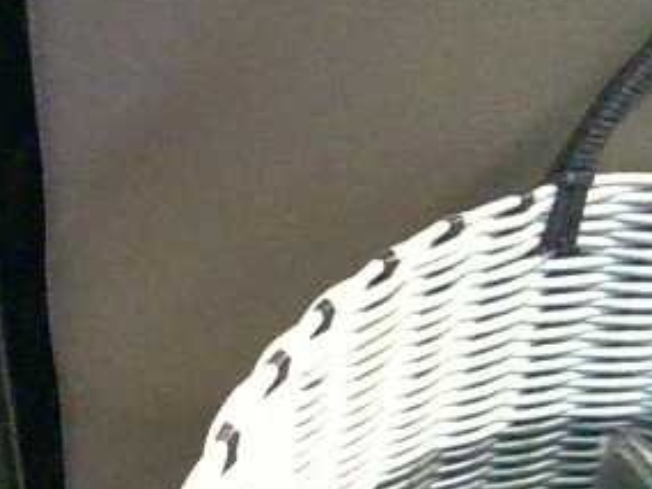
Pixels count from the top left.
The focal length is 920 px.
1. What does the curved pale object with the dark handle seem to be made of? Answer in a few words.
Woven wicker-like strands
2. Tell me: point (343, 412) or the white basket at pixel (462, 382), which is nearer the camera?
point (343, 412)
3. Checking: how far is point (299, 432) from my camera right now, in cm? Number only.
29.6
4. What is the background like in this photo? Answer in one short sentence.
The background is a plain brownish-grey surface with a dark strip along the left edge.
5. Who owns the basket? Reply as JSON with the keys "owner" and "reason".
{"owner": null, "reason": "The photo doesn't show who owns the basket."}
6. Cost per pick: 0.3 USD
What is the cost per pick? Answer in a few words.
0.3 USD
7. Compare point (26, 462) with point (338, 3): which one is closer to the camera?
point (338, 3)
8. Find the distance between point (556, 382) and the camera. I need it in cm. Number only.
40.6
